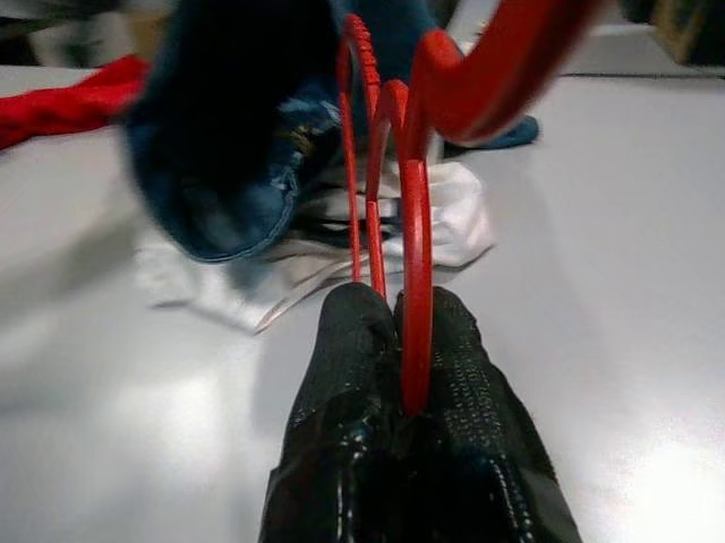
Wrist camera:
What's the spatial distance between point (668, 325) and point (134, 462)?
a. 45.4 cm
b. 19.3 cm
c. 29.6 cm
c

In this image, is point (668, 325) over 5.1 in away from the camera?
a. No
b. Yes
b

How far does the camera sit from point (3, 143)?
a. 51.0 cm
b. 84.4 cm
a

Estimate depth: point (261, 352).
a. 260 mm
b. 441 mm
a

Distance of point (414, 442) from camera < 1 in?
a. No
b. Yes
a

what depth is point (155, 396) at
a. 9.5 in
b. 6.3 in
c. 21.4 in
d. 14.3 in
a

